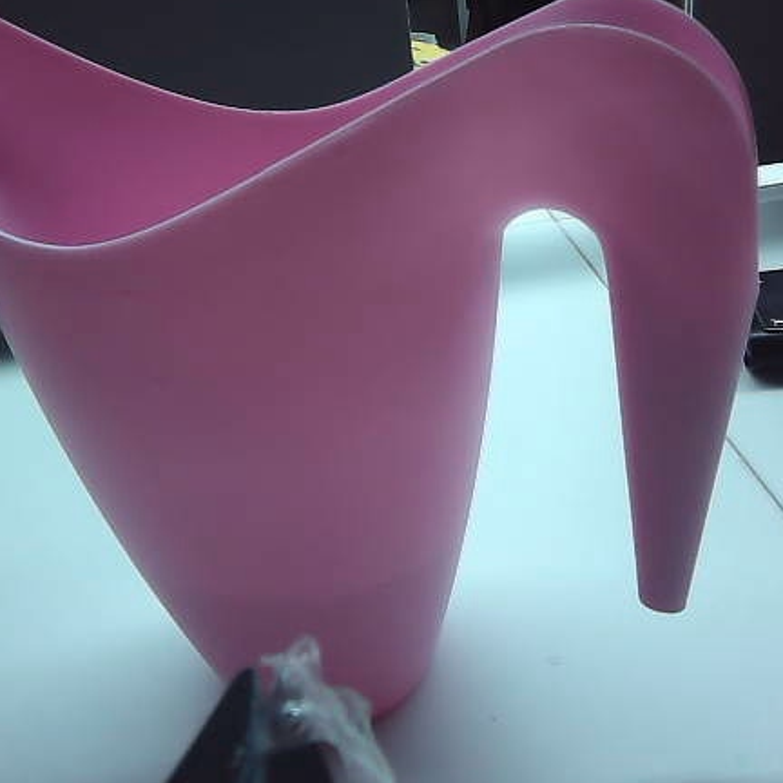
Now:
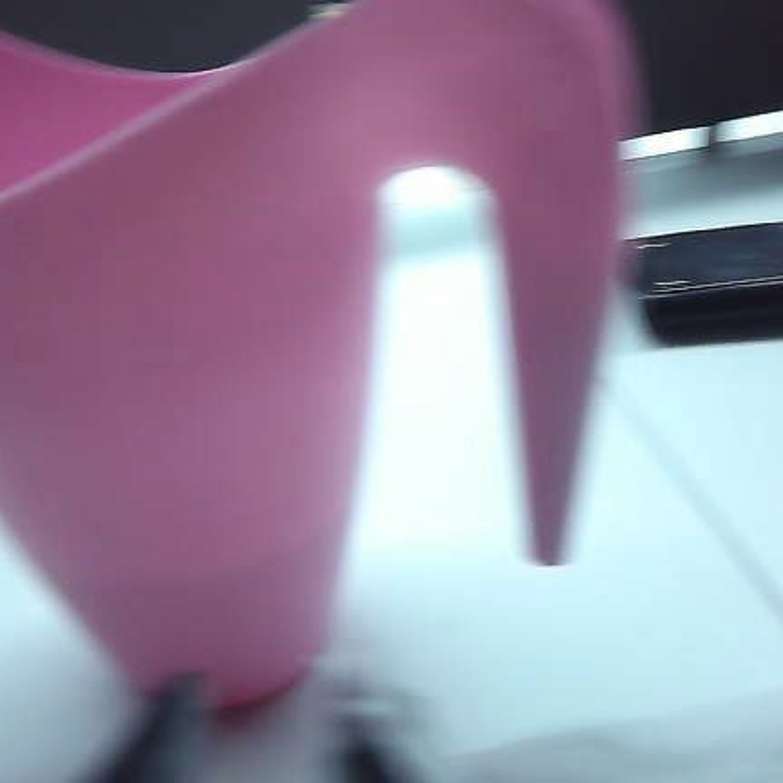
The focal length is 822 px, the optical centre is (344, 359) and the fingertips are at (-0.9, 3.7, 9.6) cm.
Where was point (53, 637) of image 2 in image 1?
[166, 637]
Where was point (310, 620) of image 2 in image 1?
[418, 646]
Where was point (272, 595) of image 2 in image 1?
[388, 617]
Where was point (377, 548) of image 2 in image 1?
[479, 574]
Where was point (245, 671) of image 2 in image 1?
[355, 689]
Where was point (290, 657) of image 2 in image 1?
[397, 680]
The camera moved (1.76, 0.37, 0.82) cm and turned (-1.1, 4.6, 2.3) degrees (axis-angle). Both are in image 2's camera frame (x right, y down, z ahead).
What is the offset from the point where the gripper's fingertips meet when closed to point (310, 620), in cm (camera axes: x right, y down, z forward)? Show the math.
In image 1: (418, 646)
Lens distortion: small
Corrected for the turn = (418, 646) rotated by (1.1, -4.6, -2.3) degrees = (363, 625)
Disparity in x = 363 - 310 = 53 px
Pixels from centre = 363 - 344 = 19 px
Depth = (focal length * move right - pixels from centre * move ahead) / disparity = (822 * 1.76 - 19 * 0.82) / 53 = (1446.72 - 15.58) / 53 = 1431.14 / 53 = 27.0 cm
Right of the camera = (x - centre x) * depth / focal length = (310 - 344) * 27.0 / 822 = -1.1 cm
Down from the camera = (y - centre y) * depth / focal length = (620 - 359) * 27.0 / 822 = 8.6 cm
Offset = (right, down, depth) - fingertips = (-1.1, 8.6, 27.0) - (-0.9, 3.7, 9.6) = (-0.2, 4.9, 17.4) cm
Is that point where the fingertips would close? no
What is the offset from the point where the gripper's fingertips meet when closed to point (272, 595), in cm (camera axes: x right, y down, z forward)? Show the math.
In image 1: (388, 617)
Lens distortion: small
Corrected for the turn = (388, 617) rotated by (1.1, -4.6, -2.3) degrees = (332, 599)
Disparity in x = 332 - 272 = 60 px
Pixels from centre = 332 - 344 = -12 px
Depth = (focal length * move right - pixels from centre * move ahead) / disparity = (822 * 1.76 - (-12) * 0.82) / 60 = (1446.72 - (-9.84)) / 60 = 1456.56 / 60 = 24.3 cm
Right of the camera = (x - centre x) * depth / focal length = (272 - 344) * 24.3 / 822 = -2.1 cm
Down from the camera = (y - centre y) * depth / focal length = (595 - 359) * 24.3 / 822 = 7.0 cm
Offset = (right, down, depth) - fingertips = (-2.1, 7.0, 24.3) - (-0.9, 3.7, 9.6) = (-1.2, 3.3, 14.7) cm
Is that point where the fingertips would close? no
